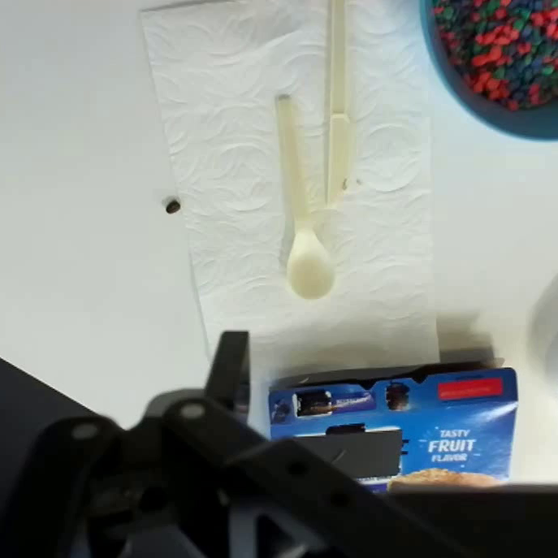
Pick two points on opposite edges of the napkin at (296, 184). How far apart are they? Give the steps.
Actual span ≈ 17.8 cm
Edges: (182, 203), (429, 163)
Span in pixels = √((429 - 182)² + (203 - 163)²) = 250 px
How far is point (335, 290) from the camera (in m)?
0.462
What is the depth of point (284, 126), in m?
0.406
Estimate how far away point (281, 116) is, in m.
0.403
